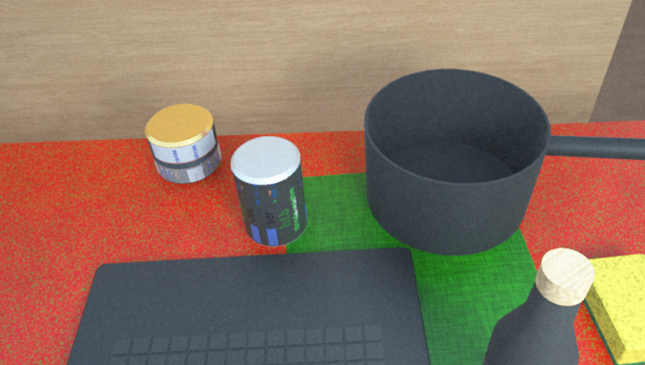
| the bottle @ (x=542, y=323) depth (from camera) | 35.5 cm |
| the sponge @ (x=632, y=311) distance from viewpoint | 52.8 cm |
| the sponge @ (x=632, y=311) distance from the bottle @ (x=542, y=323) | 23.3 cm |
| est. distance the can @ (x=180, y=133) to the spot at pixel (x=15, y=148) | 28.1 cm |
